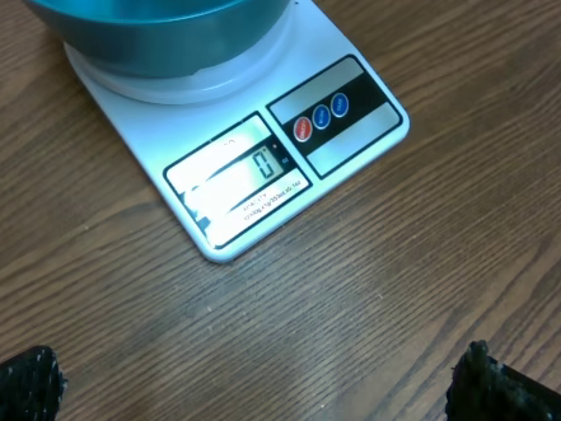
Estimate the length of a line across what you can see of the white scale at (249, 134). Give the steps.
True span ≈ 15.0 cm
Opposite edges: (140, 160), (333, 24)
Apparent span = sqrt((333 - 140)^2 + (160 - 24)^2) = 236 px
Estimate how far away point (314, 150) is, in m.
0.244
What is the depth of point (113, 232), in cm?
24.4
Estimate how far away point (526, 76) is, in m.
0.285
